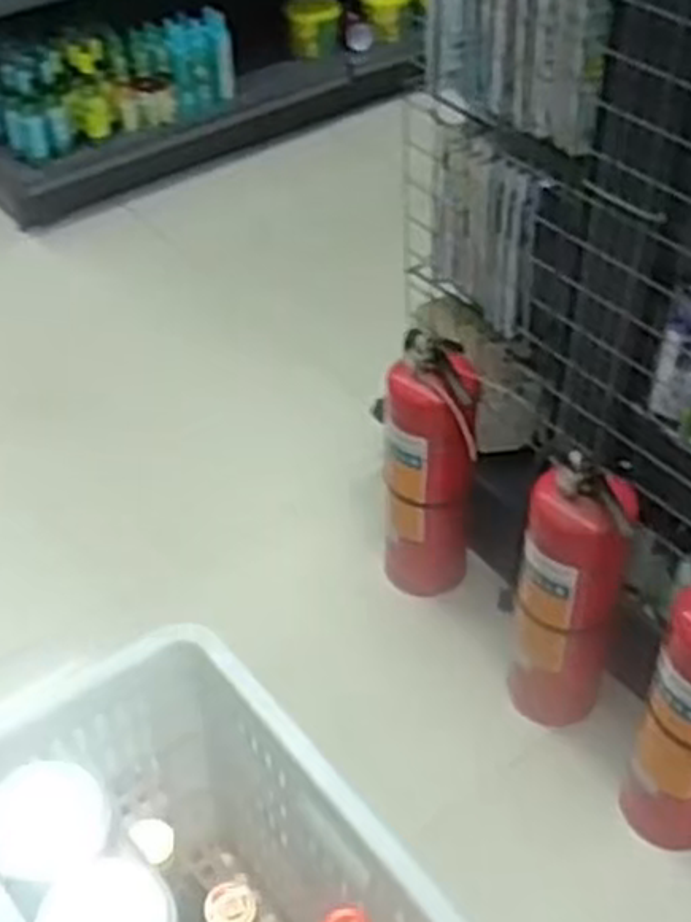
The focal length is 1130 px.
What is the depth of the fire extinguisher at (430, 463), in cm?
161.9
